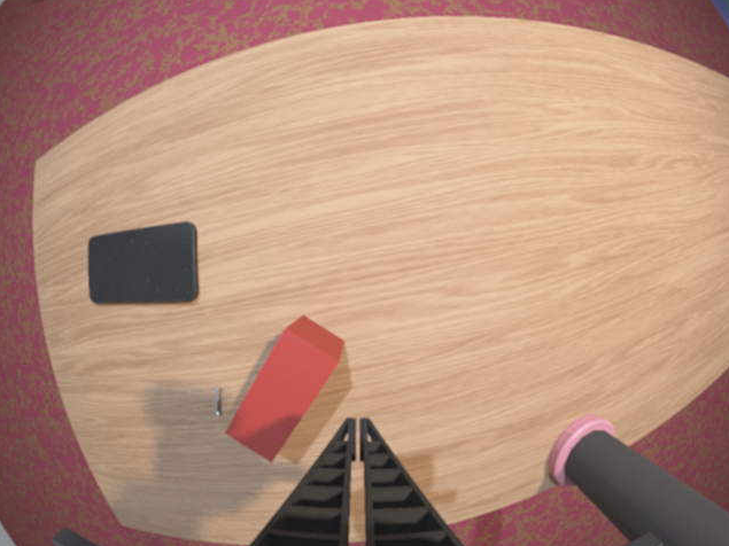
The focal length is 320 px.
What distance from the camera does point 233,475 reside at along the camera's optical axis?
0.903 feet

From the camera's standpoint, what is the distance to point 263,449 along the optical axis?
0.687 feet

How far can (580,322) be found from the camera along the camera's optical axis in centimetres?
27.5

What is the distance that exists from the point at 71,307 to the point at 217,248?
23.3 centimetres

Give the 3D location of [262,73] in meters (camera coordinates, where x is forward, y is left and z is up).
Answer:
(0.274, 0.106, 0.206)

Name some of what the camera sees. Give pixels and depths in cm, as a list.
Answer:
- phone (145, 265): 26.6 cm
- block (286, 387): 20.9 cm
- bolt (217, 399): 27.0 cm

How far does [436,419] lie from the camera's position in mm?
275

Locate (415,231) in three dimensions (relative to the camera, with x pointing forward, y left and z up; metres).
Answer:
(0.275, -0.044, 0.037)

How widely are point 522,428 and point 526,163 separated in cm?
27.0

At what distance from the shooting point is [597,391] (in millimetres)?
276

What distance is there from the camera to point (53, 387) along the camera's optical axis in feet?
3.065

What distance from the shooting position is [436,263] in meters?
0.275

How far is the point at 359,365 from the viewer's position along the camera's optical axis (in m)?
0.275

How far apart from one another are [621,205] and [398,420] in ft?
1.106

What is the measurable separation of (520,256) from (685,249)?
0.291m
